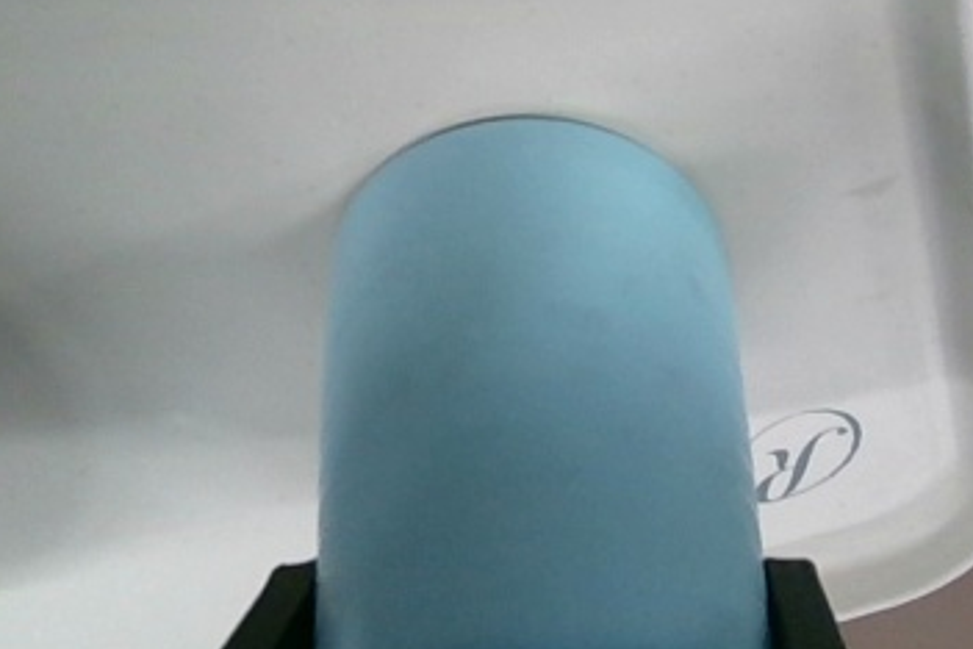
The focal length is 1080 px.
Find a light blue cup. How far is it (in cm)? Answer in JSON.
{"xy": [541, 597], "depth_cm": 11.4}
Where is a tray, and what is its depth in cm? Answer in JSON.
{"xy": [67, 70], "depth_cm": 15.5}
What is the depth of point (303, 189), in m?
0.173
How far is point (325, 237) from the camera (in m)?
0.179
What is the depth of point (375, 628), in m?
0.118
